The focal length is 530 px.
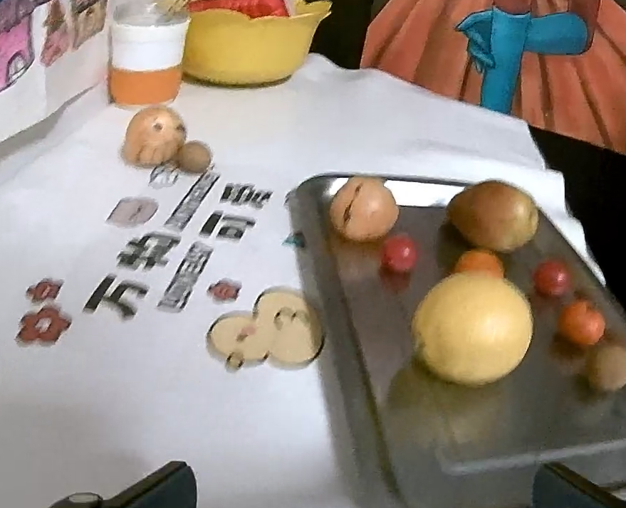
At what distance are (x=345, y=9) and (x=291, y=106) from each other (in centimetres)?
45.2

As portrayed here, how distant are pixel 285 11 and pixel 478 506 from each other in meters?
0.553

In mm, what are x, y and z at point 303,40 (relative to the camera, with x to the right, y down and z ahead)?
(-16, -260, 604)

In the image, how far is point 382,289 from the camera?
0.326m

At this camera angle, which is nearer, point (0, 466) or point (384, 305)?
point (0, 466)

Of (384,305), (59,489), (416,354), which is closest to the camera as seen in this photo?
(59,489)

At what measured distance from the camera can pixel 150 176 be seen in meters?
0.416

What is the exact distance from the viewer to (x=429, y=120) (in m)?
0.623

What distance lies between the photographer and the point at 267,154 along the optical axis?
1.557 ft

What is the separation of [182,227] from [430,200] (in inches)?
7.89

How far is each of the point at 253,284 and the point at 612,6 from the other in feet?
3.095

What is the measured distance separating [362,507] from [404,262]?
175 millimetres

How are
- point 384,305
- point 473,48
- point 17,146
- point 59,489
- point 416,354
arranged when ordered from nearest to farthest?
point 59,489 < point 416,354 < point 384,305 < point 17,146 < point 473,48

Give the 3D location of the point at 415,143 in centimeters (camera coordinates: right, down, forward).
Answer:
(10.6, -12.0, 54.8)

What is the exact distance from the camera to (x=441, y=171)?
49.4 cm

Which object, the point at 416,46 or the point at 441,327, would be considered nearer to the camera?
the point at 441,327

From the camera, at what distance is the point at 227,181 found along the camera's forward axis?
42.1cm

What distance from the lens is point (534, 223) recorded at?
35.5cm

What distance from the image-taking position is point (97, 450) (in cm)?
20.6

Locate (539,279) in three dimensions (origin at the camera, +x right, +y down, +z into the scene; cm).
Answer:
(15.5, 1.5, 34.1)

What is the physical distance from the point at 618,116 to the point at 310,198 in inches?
35.02

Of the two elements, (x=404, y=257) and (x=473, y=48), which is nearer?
(x=404, y=257)

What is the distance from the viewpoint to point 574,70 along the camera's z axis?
91.8 centimetres
